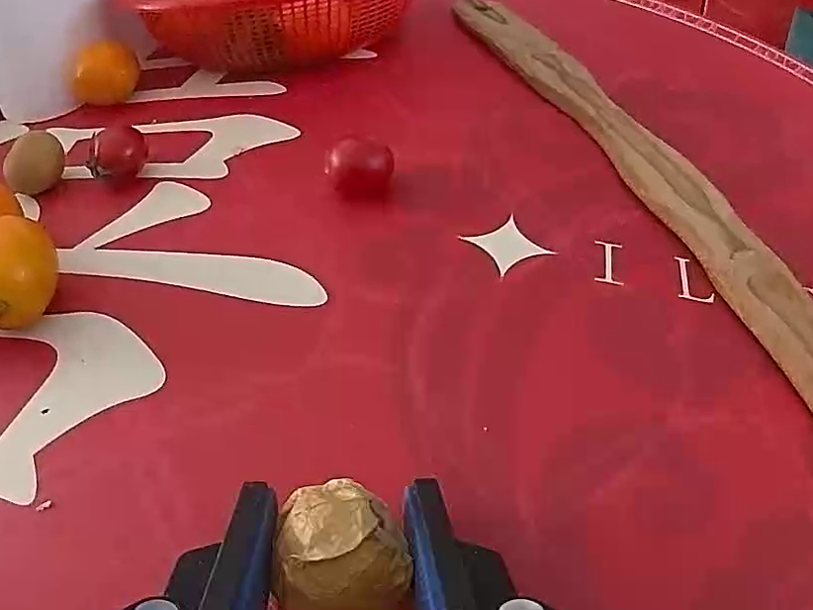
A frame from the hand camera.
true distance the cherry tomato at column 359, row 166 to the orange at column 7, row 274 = 11.3 cm
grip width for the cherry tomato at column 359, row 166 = 2.2 cm
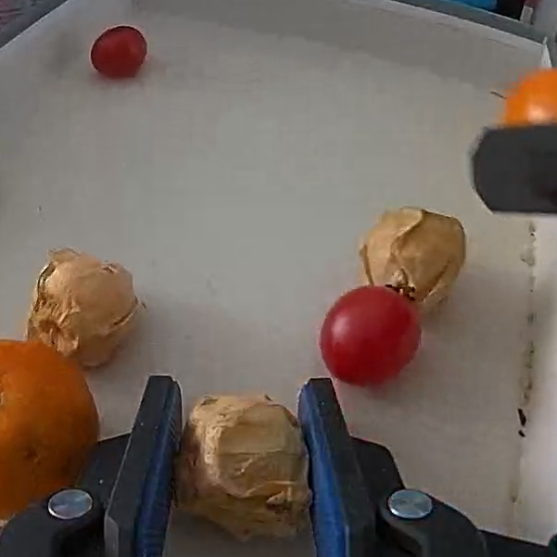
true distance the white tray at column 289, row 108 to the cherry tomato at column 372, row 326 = 11.6 cm
